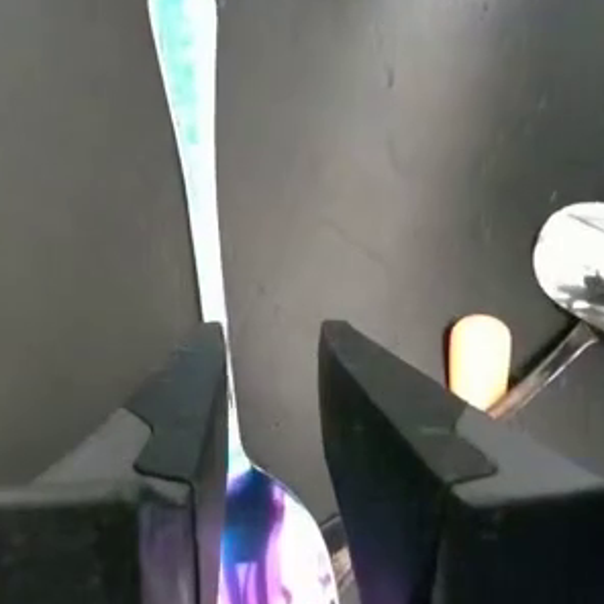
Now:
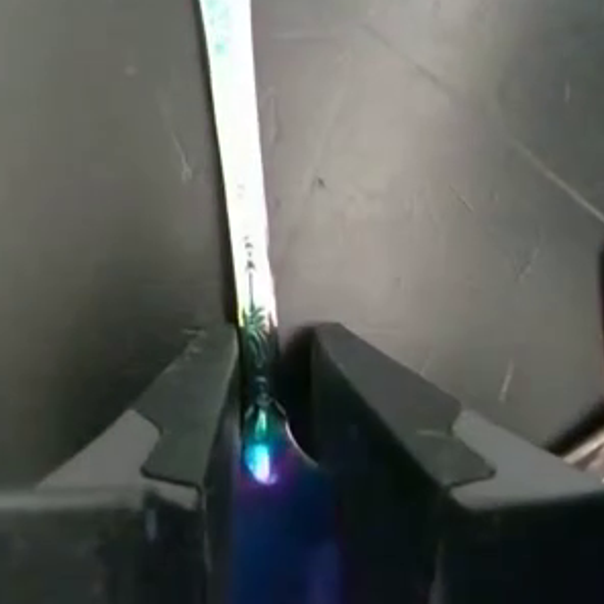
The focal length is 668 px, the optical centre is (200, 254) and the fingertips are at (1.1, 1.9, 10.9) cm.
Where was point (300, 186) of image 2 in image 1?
[249, 292]
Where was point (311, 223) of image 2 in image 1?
[257, 317]
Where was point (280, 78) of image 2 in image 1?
[233, 228]
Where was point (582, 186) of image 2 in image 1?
[428, 290]
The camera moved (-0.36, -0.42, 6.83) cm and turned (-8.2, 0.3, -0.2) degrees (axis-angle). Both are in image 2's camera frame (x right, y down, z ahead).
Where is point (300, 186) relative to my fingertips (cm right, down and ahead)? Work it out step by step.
In image 1: (249, 292)
Lens distortion: small
Corrected for the turn = (249, 292) rotated by (8.2, -0.3, 0.2) degrees = (246, 196)
Shift in x = 246 - 300 = -54 px
Pixels from centre = 246 - 200 = 46 px
Depth = (focal length · move right - pixels from centre · move ahead) / shift = (668 · (-0.36) - 46 · 6.83) / (-54) = (-240.48 - 314.18) / (-54) = -554.66 / (-54) = 10.3 cm
Right of the camera = (x - centre x) · depth / focal length = (300 - 200) · 10.3 / 668 = 1.5 cm
Down from the camera = (y - centre y) · depth / focal length = (186 - 254) · 10.3 / 668 = -1.0 cm
Offset = (right, down, depth) - fingertips = (1.5, -1.0, 10.3) - (1.1, 1.9, 10.9) = (0.4, -2.9, -0.6) cm
Would closing now pinch that exact spot? no
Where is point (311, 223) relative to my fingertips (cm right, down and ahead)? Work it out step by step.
In image 1: (257, 317)
Lens distortion: small
Corrected for the turn = (257, 317) rotated by (8.2, -0.3, 0.2) degrees = (253, 221)
Shift in x = 253 - 311 = -58 px
Pixels from centre = 253 - 200 = 53 px
Depth = (focal length · move right - pixels from centre · move ahead) / shift = (668 · (-0.36) - 53 · 6.83) / (-58) = (-240.48 - 361.99) / (-58) = -602.47 / (-58) = 10.4 cm
Right of the camera = (x - centre x) · depth / focal length = (311 - 200) · 10.4 / 668 = 1.7 cm
Down from the camera = (y - centre y) · depth / focal length = (223 - 254) · 10.4 / 668 = -0.5 cm
Offset = (right, down, depth) - fingertips = (1.7, -0.5, 10.4) - (1.1, 1.9, 10.9) = (0.6, -2.4, -0.5) cm
Would closing now pinch that exact spot? no
